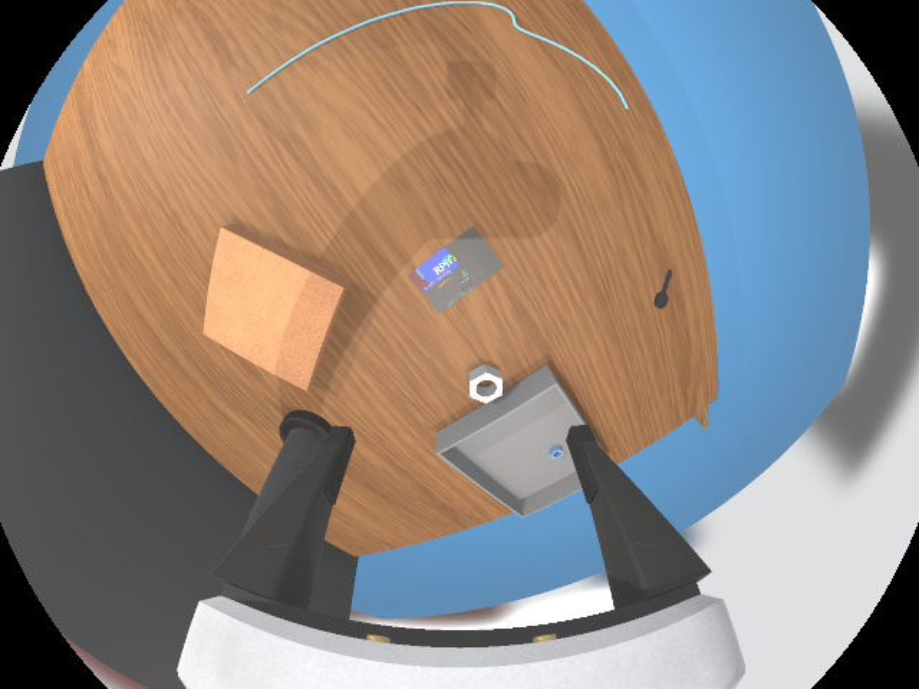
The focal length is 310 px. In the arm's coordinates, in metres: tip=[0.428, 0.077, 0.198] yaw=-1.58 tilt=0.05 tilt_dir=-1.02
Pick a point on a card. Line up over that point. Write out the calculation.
Card: at (455, 270)
Where the gripper would land: (451, 286)
Gap right in the image ≈ 0.005 m
Gap up in the image ≈ 0.017 m
Image right, in the arm's axes = (cos(yaw), sin(yaw)) = (cos(-1.58), sin(-1.58)) = (-0.009, -1.000)
Image up, in the arm's axes = (-sin(yaw), cos(yaw)) = (1.000, -0.009)
Move = gap right * image right + gap up * image up = 0.005 * (-0.009, -1.000) + 0.017 * (1.000, -0.009) = (0.017, -0.005) m
New position = tip + move = (0.428, 0.077) + (0.017, -0.005) = (0.445, 0.072) m
Length of the move = sqrt(0.017^2 + (-0.005)^2) = 0.018 m
Lined up before moving (within 0.02 m)? 0.018 < 0.02, so yes
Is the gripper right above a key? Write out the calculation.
Key: at (662, 294)
Where the gripper would land: (451, 286)
Gap right in the image ≈ 0.268 m
Gap up in the image ≈ -0.003 m
Image right, in the arm's axes = (cos(yaw), sin(yaw)) = (cos(-1.58), sin(-1.58)) = (-0.009, -1.000)
Image up, in the arm's axes = (-sin(yaw), cos(yaw)) = (1.000, -0.009)
Move = gap right * image right + gap up * image up = 0.268 * (-0.009, -1.000) + (-0.003) * (1.000, -0.009) = (-0.005, -0.268) m
New position = tip + move = (0.428, 0.077) + (-0.005, -0.268) = (0.423, -0.191) m
Length of the move = sqrt((-0.005)^2 + (-0.268)^2) = 0.268 m
Lined up (within 0.02 m)? 0.268 >= 0.02, so no
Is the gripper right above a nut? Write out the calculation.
Nut: at (490, 389)
Where the gripper would land: (451, 286)
Gap right in the image ≈ 0.046 m
Gap up in the image ≈ -0.129 m
Image right, in the arm's axes = (cos(yaw), sin(yaw)) = (cos(-1.58), sin(-1.58)) = (-0.009, -1.000)
Image up, in the arm's axes = (-sin(yaw), cos(yaw)) = (1.000, -0.009)
Move = gap right * image right + gap up * image up = 0.046 * (-0.009, -1.000) + (-0.129) * (1.000, -0.009) = (-0.129, -0.045) m
New position = tip + move = (0.428, 0.077) + (-0.129, -0.045) = (0.299, 0.032) m
Length of the move = sqrt((-0.129)^2 + (-0.045)^2) = 0.137 m
Lined up (within 0.02 m)? 0.137 >= 0.02, so no
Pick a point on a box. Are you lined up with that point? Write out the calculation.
Box: at (272, 305)
Where the gripper would land: (451, 286)
Gap right in the image ≈ -0.197 m
Gap up in the image ≈ -0.003 m
Image right, in the arm's axes = (cos(yaw), sin(yaw)) = (cos(-1.58), sin(-1.58)) = (-0.009, -1.000)
Image up, in the arm's axes = (-sin(yaw), cos(yaw)) = (1.000, -0.009)
Move = gap right * image right + gap up * image up = -0.197 * (-0.009, -1.000) + (-0.003) * (1.000, -0.009) = (-0.001, 0.197) m
New position = tip + move = (0.428, 0.077) + (-0.001, 0.197) = (0.427, 0.274) m
Length of the move = sqrt((-0.001)^2 + 0.197^2) = 0.197 m
Lined up (within 0.02 m)? 0.197 >= 0.02, so no
